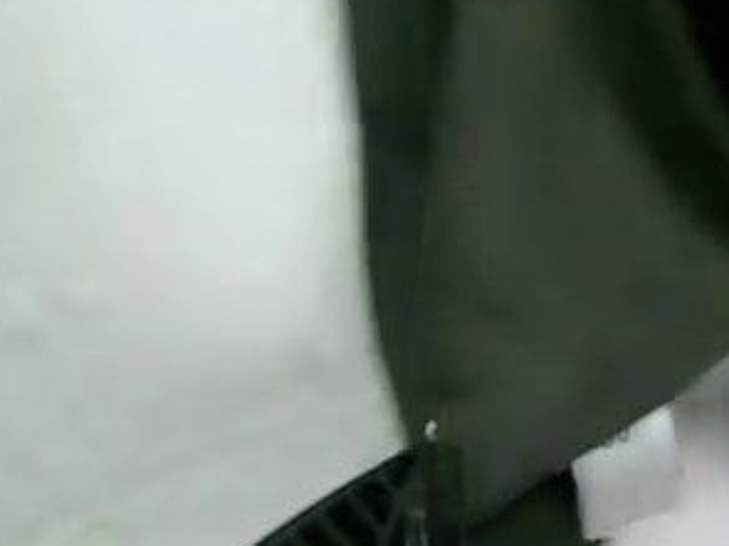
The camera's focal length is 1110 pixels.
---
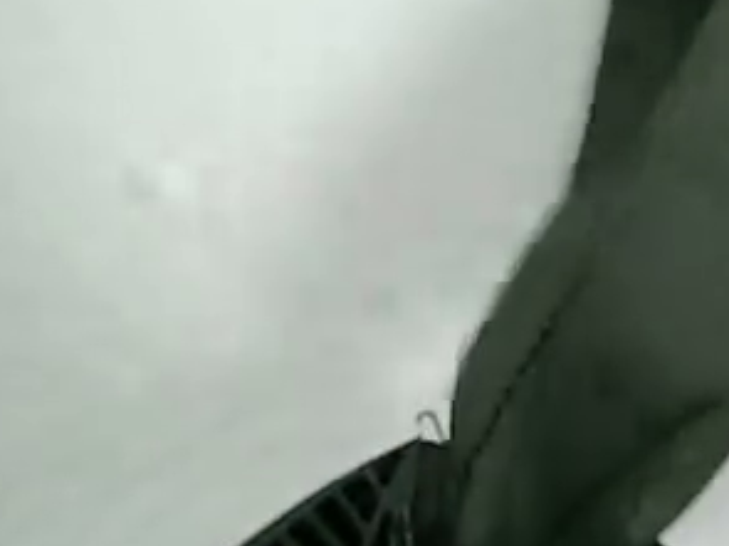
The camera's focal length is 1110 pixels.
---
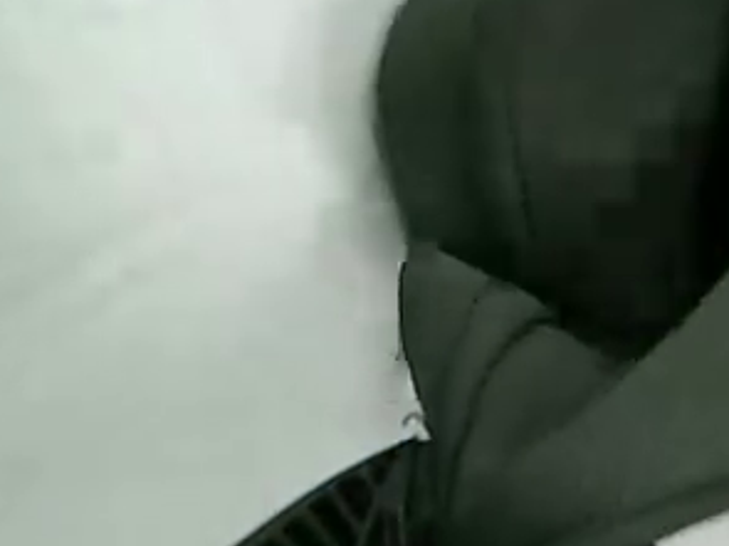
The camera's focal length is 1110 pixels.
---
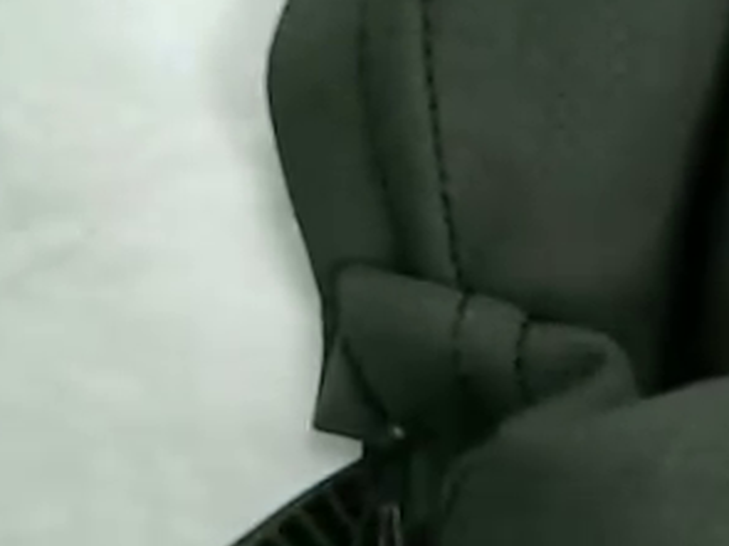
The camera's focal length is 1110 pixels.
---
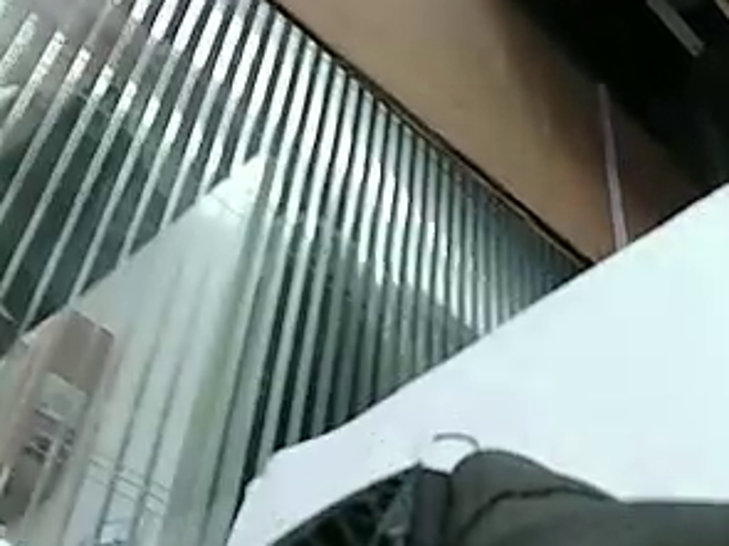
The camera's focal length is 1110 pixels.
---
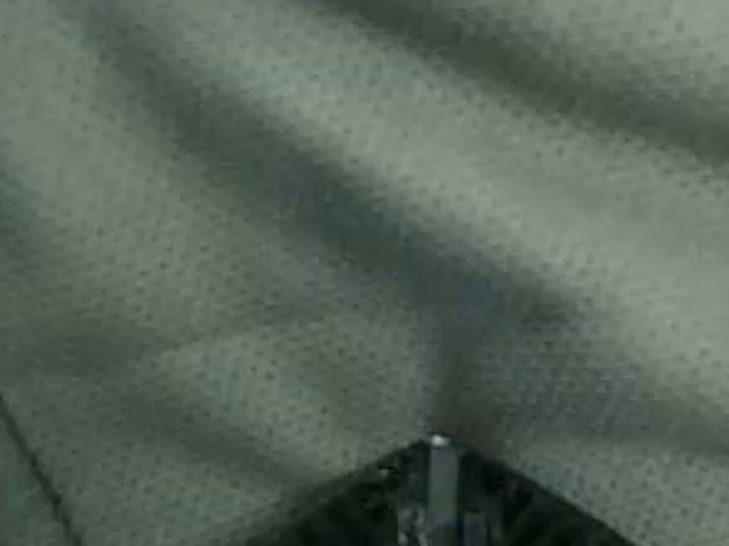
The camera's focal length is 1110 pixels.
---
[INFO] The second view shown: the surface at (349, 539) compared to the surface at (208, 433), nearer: The surface at (349, 539)
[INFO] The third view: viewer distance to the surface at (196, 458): 7 in
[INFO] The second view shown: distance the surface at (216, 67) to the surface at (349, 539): 3 in
